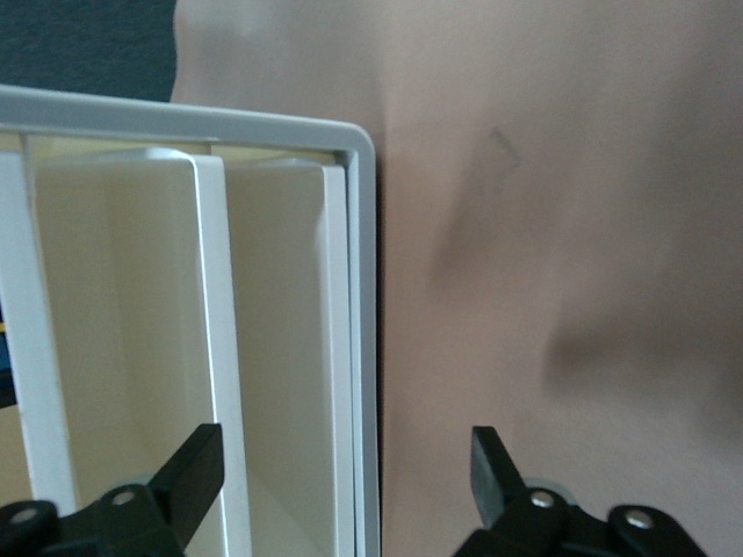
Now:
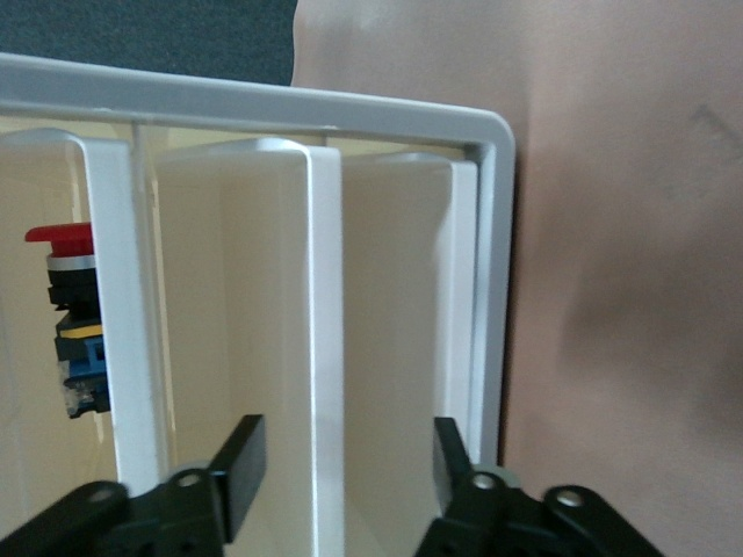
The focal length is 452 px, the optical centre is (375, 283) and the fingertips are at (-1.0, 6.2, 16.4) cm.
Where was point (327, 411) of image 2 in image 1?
[227, 407]
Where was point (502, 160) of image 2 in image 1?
[364, 166]
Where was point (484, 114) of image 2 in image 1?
[348, 126]
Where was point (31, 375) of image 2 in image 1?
out of view
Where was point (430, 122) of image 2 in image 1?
[300, 133]
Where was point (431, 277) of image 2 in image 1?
[312, 270]
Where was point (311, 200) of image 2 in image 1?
[200, 203]
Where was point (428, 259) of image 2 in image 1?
[309, 253]
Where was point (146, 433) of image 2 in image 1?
[53, 440]
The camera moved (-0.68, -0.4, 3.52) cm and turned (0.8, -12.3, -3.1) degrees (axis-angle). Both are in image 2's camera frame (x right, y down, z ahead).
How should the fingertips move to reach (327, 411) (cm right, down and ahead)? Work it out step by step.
Match in image 1: (227, 407)
Lens distortion: small
With the camera's turn undone = (227, 407) rotated by (-0.8, 12.3, 3.1) degrees = (322, 403)
Disparity in y = 403 - 411 = -8 px, too small to triangulate
Depth by eye ≈ 18.7 cm
Right of the camera = (x - centre x) × depth / focal length = (327 - 375) × 18.7 / 452 = -2.0 cm
Down from the camera = (y - centre y) × depth / focal length = (411 - 283) × 18.7 / 452 = 5.3 cm
From the fingertips = (right, down, depth) - fingertips = (-2.0, 5.3, 18.7) - (-1.0, 6.2, 16.4) = (-1.0, -0.9, 2.3) cm
Between the fingers? no
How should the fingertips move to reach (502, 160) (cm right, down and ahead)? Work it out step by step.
Match in image 1: (364, 166)
Lens distortion: small
With the camera's turn undone = (364, 166) rotated by (-0.8, 12.3, 3.1) degrees = (468, 173)
Disparity in x = 468 - 502 = -34 px
Pixels from centre = 468 - 375 = 93 px
Depth = (focal length × move right - pixels from centre × move ahead) / disparity = (452 × (-0.68) - 93 × 3.52) / (-34) = (-307.36 - 327.36) / (-34) = -634.72 / (-34) = 18.7 cm
Right of the camera = (x - centre x) × depth / focal length = (502 - 375) × 18.7 / 452 = 5.3 cm
Down from the camera = (y - centre y) × depth / focal length = (160 - 283) × 18.7 / 452 = -5.1 cm
From the fingertips = (right, down, depth) - fingertips = (5.3, -5.1, 18.7) - (-1.0, 6.2, 16.4) = (6.3, -11.3, 2.3) cm
Between the fingers? no
